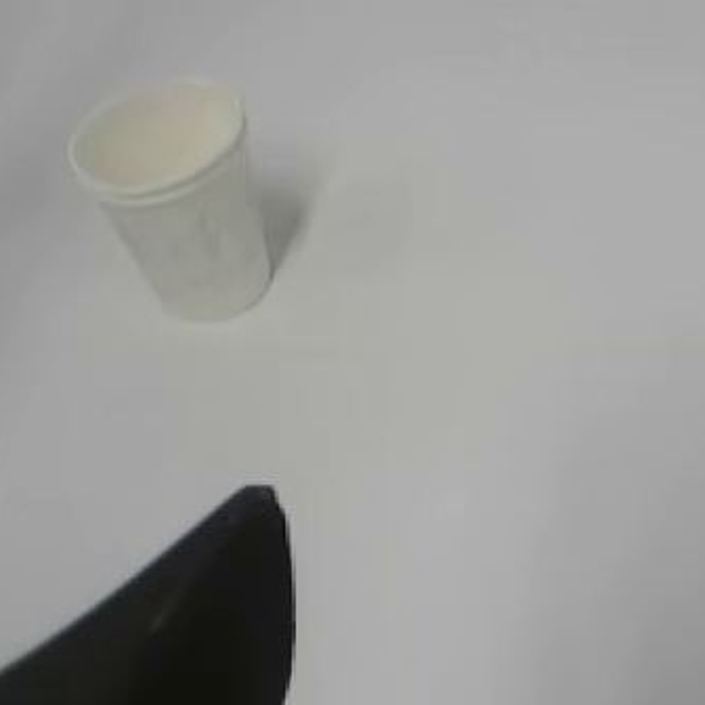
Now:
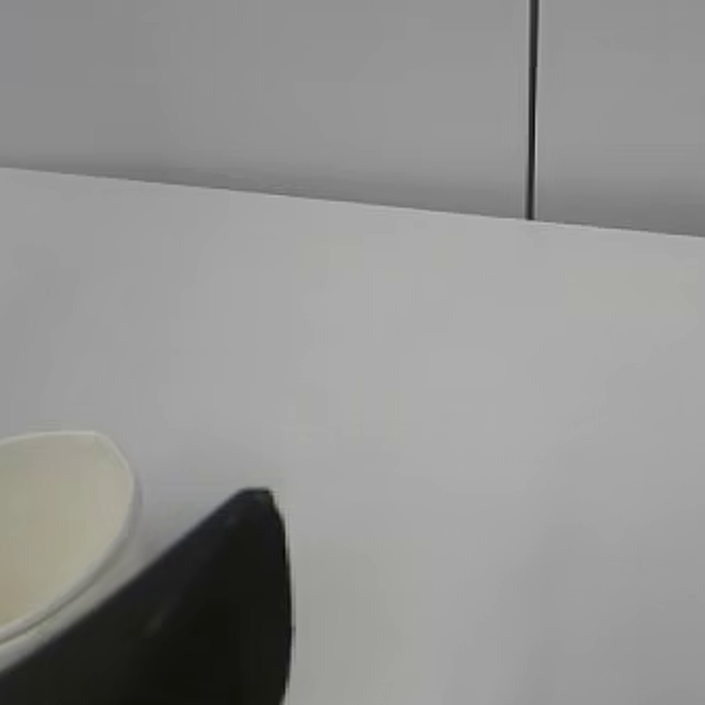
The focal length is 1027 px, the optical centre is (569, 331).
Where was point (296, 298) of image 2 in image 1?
[313, 38]
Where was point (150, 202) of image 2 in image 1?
out of view
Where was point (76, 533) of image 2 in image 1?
[197, 161]
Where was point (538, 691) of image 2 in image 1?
[515, 263]
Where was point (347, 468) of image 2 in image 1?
[368, 147]
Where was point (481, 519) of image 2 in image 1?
[469, 172]
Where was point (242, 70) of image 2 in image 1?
out of view
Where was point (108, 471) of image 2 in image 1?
[217, 109]
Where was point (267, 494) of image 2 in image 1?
on the gripper
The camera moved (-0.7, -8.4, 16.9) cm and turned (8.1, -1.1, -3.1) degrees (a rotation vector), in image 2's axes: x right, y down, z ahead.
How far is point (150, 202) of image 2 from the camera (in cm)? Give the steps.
In image 1: out of view, so can't triangulate
Estimated depth ~ 57.5 cm
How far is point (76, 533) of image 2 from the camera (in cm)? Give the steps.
In image 1: (197, 161)
Lens distortion: small
With the camera's turn undone = (197, 161) rotated by (-8.1, 1.1, 3.1) degrees = (230, 289)
Parallax in y = 289 - 533 = -244 px
Pixels from centre = 289 - 331 = -42 px
Depth = (focal length * move down - pixels from centre * move ahead) / parallax = (1027 * (-8.4) - (-42) * 16.9) / (-244) = (-8626.8 - (-709.8)) / (-244) = -7917 / (-244) = 32.4 cm
